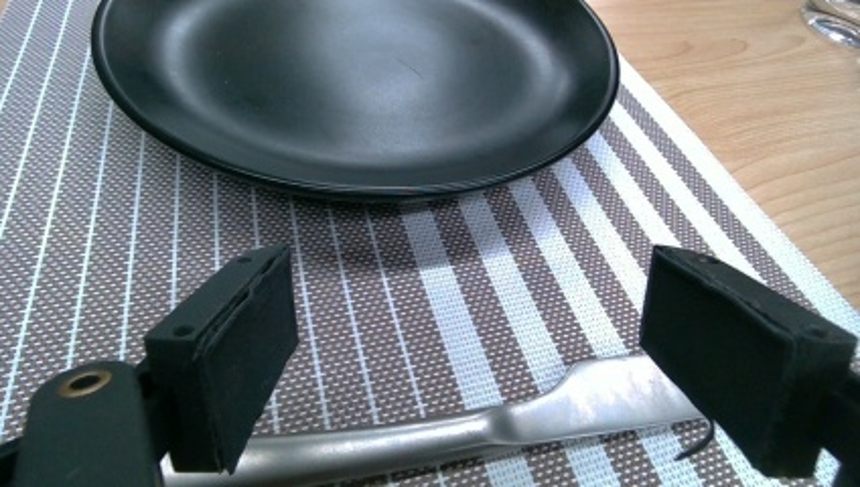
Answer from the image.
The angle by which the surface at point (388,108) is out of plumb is 89 deg.
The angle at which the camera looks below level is 54 deg.
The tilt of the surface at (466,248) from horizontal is 0 deg.
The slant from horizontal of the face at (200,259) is 0 deg.
